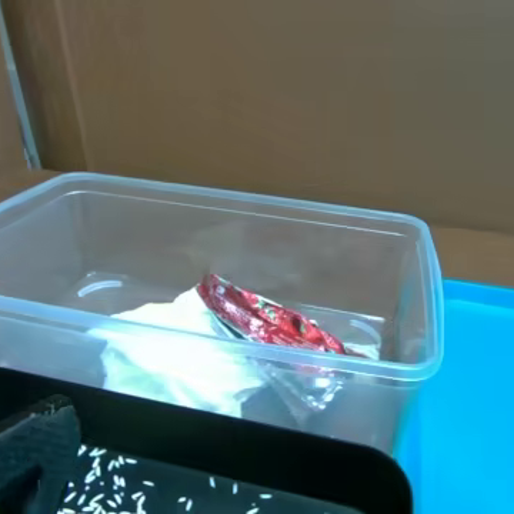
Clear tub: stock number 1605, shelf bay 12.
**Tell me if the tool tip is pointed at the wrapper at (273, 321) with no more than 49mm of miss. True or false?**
False.

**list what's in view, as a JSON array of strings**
["clear plastic tub", "shiny red wrapper", "crumpled white item", "black tray", "small white grains", "blue tray", "brown panel"]

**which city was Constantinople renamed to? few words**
Istanbul

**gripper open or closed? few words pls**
Can't tell, too little of it shows

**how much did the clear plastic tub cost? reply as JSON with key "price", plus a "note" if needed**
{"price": null, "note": "can't tell the price from the photo"}

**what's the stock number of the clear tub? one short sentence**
The clear tub's stock number is 1605.

